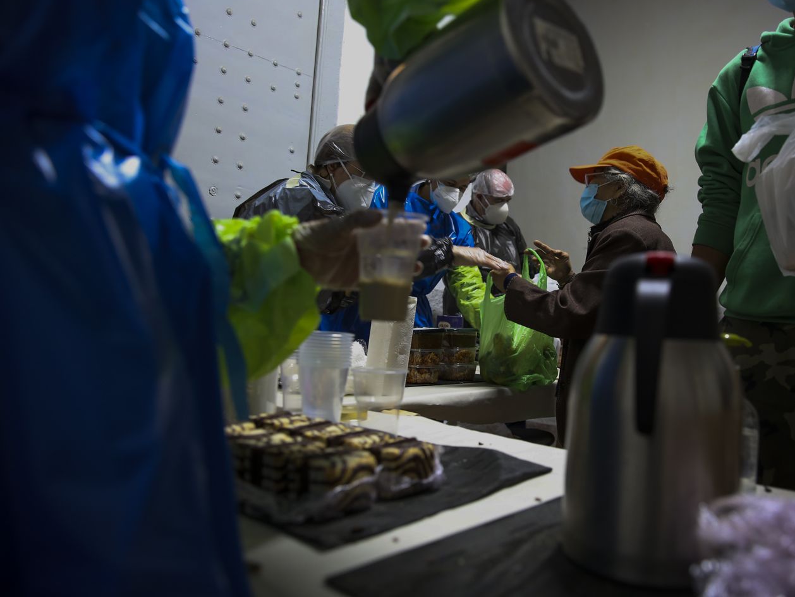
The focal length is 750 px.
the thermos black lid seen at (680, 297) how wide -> My estimate is 10.6 cm.
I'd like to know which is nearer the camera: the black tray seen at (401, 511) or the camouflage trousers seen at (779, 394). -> Closer: the black tray
